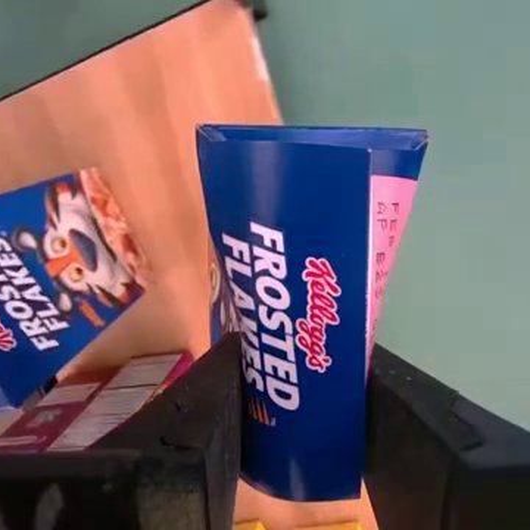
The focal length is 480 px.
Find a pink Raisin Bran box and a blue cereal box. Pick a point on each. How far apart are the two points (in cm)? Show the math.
Pink Raisin Bran box: pixel (94, 399), depth ≈ 25.5 cm
Blue cereal box: pixel (311, 186), depth ≈ 7.5 cm
Difference in the image plane ≈ 12.4 cm
Depth difference = 25.5 − 7.5 = 18.0 cm
Straight-line distance = √(difference in the image plane² + depth difference²) = √(12.4² + 18.0²) = 21.9 cm
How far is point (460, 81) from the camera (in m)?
0.234
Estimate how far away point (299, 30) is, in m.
0.247
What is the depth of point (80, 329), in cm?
20.1
